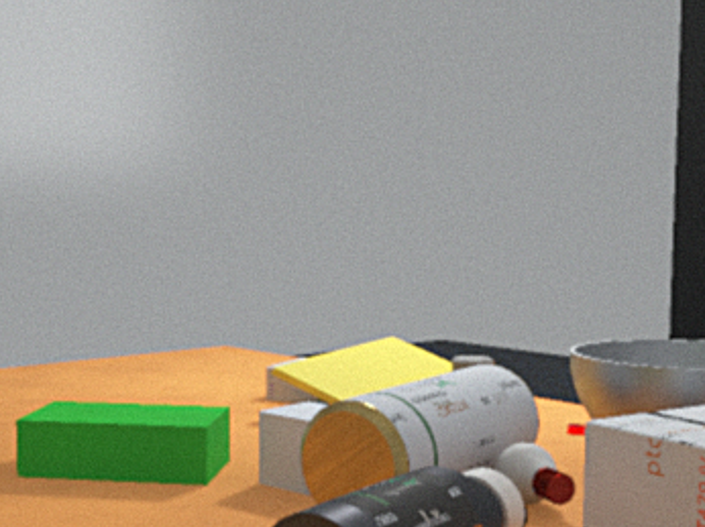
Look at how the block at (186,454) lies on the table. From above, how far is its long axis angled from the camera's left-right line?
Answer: 6 deg
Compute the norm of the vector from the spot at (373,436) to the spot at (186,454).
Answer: 5in
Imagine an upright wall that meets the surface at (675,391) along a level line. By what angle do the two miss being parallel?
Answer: 10 deg
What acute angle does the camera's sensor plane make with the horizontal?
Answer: 86 deg
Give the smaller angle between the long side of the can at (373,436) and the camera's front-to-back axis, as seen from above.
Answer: 32 deg
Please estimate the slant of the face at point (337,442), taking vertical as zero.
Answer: 0 deg
